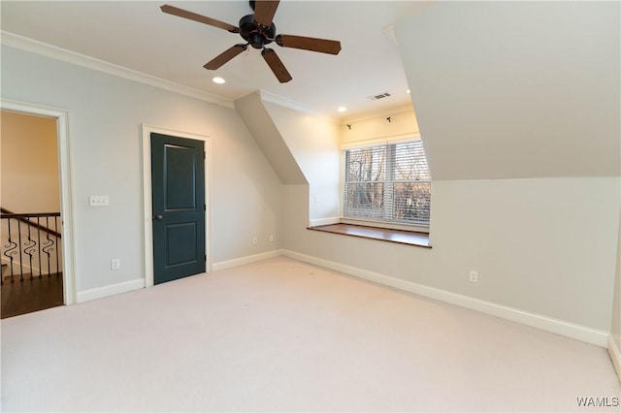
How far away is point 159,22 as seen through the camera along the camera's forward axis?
7.34ft

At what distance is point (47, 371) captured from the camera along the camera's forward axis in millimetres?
1849

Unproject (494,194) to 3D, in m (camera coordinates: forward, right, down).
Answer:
(2.77, 1.92, -0.13)

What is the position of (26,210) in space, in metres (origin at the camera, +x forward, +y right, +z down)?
(4.36, -4.65, 0.07)

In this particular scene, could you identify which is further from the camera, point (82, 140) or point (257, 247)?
point (257, 247)

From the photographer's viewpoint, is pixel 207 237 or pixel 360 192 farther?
pixel 360 192

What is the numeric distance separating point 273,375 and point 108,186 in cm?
283

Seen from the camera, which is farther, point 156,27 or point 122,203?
point 122,203

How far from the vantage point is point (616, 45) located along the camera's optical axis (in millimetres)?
1628

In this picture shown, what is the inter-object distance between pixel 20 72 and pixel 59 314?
7.85ft

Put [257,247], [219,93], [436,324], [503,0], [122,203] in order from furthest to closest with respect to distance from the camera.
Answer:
[257,247], [219,93], [122,203], [436,324], [503,0]

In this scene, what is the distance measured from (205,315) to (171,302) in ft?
1.90

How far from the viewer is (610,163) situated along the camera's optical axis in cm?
214

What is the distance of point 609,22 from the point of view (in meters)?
1.57

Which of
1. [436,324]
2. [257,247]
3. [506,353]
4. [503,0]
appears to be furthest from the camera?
[257,247]

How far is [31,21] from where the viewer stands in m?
2.25

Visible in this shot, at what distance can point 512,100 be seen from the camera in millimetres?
2152

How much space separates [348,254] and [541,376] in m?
2.47

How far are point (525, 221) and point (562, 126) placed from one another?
93 centimetres

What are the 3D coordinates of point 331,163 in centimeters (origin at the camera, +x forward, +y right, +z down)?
(507, 40, -82)

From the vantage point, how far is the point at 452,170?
2939 mm

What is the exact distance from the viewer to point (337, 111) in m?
4.54

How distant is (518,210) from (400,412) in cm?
222
